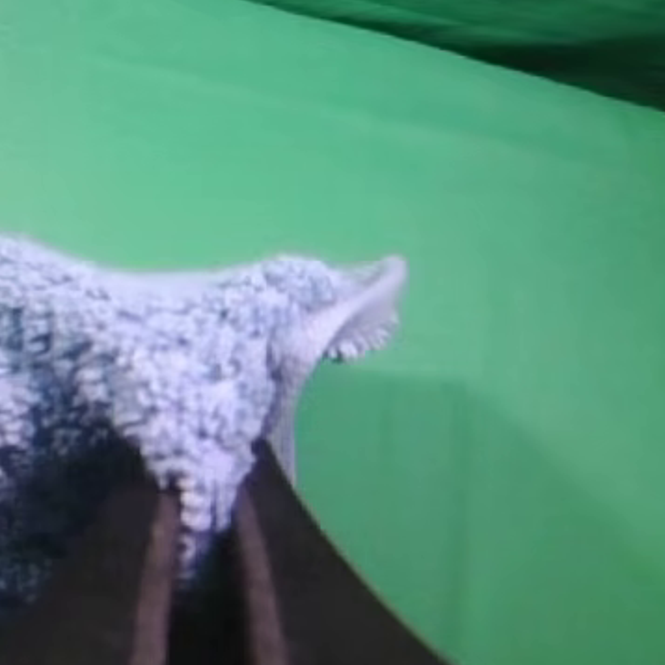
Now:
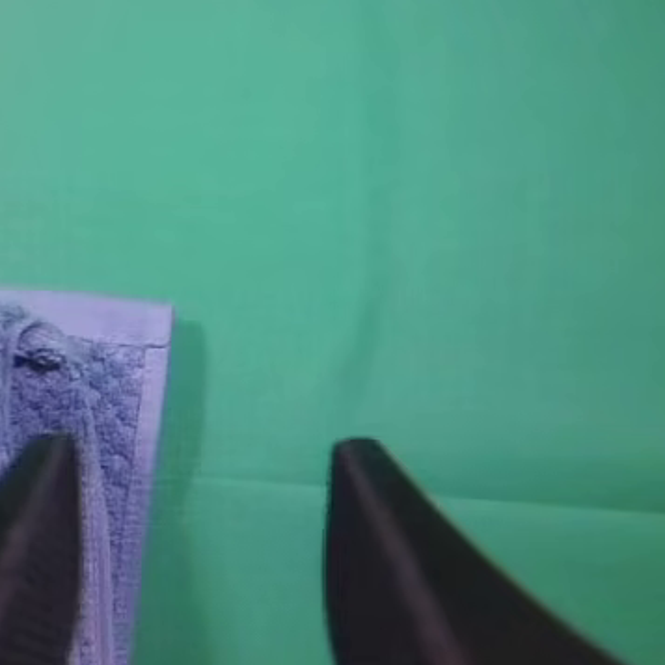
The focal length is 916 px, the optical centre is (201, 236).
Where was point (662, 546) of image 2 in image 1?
out of view
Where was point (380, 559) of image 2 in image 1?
on the gripper
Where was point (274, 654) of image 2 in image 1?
out of view
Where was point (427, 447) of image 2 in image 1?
out of view
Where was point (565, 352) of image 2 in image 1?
out of view
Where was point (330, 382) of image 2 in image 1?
out of view
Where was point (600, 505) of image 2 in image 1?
out of view
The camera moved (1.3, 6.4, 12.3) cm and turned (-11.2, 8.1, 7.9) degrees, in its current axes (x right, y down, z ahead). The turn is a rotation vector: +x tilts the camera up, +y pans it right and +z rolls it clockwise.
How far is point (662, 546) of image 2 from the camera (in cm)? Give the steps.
Same point in image 1: out of view, so can't triangulate
Estimated depth ≈ 30.3 cm
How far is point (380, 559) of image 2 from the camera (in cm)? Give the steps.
Same point in image 1: it moves with the camera, so can't triangulate
Estimated depth ≈ 9.0 cm
